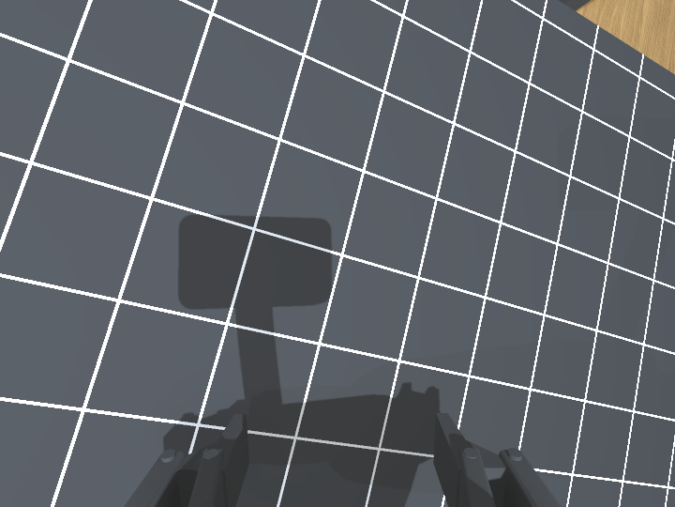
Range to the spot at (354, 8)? Approx. 20 centimetres.
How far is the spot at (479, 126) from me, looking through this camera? Approx. 22 centimetres.
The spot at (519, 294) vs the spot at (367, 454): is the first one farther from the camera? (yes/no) Yes.
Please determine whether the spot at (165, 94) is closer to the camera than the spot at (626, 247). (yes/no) Yes.
